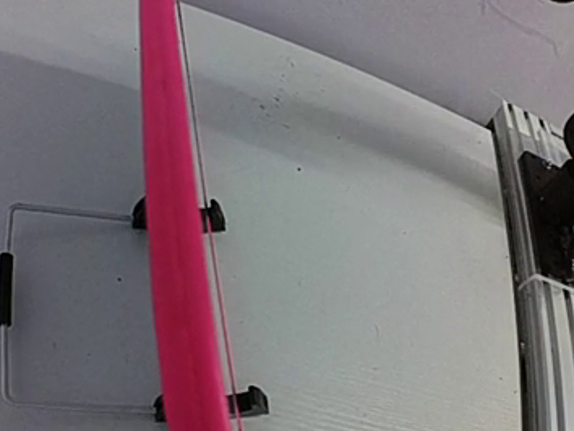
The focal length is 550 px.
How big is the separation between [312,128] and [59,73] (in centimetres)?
26.9

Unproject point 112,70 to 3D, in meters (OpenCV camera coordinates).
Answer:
(-0.178, -0.150, 0.535)

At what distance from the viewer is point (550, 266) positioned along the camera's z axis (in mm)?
544

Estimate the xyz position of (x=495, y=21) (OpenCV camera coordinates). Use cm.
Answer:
(27.3, -25.0, 65.5)

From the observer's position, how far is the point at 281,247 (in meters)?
0.461

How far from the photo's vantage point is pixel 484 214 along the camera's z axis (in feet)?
1.936

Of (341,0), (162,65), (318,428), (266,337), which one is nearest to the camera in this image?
(162,65)

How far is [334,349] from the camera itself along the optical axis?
41.3 cm

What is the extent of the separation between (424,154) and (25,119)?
1.405ft

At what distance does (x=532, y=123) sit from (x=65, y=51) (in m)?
0.613

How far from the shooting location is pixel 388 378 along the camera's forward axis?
16.22 inches

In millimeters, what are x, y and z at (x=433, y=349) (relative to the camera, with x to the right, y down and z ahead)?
(124, 112, 446)

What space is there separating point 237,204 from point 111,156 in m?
0.119

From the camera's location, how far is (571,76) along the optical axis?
2.237 ft

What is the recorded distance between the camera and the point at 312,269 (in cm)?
45.7

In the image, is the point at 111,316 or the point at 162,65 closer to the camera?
the point at 162,65

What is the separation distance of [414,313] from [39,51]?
1.485 feet

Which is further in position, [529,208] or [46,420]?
[529,208]

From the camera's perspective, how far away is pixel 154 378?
1.146 feet

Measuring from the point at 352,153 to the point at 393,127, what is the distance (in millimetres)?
90

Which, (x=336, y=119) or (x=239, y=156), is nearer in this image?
(x=239, y=156)

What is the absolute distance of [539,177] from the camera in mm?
637

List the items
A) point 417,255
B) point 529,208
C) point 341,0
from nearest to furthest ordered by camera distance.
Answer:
point 417,255 < point 529,208 < point 341,0
